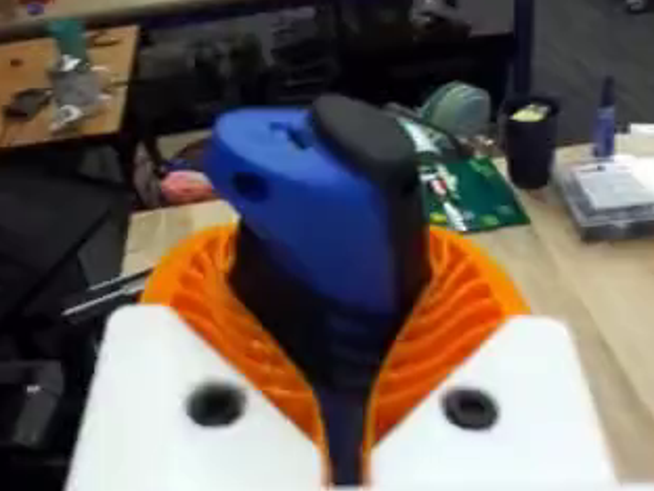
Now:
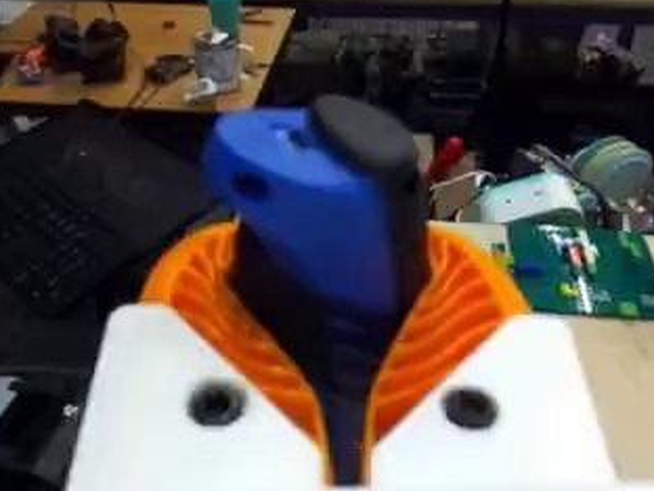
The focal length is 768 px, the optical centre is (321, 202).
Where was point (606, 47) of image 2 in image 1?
[436, 9]
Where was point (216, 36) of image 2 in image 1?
[69, 63]
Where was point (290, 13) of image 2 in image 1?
[134, 29]
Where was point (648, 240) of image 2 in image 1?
[495, 161]
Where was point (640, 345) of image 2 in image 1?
[506, 247]
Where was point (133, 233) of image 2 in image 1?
[36, 258]
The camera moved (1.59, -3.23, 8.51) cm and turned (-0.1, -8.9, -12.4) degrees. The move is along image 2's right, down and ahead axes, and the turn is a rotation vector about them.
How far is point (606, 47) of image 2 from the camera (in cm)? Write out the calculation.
Match in image 1: (436, 9)
Lens distortion: small
Without the rotation = (436, 9) rotated by (0.1, 8.9, 12.4) degrees = (602, 43)
Parallax in x = 602 - 606 = -4 px, too small to triangulate
Depth by eye ≈ 273.3 cm
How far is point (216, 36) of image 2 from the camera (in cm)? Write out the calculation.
Match in image 1: (69, 63)
Lens distortion: small
Without the rotation = (69, 63) rotated by (0.1, 8.9, 12.4) degrees = (229, 30)
Parallax in x = 229 - 216 = 13 px
Pixels from centre = 229 - 321 = -92 px
Depth = (focal length * move right - pixels from centre * move ahead) / parallax = (768 * 1.59 - (-92) * 8.51) / 13 = (1221.12 - (-782.92)) / 13 = 2004.04 / 13 = 154.2 cm
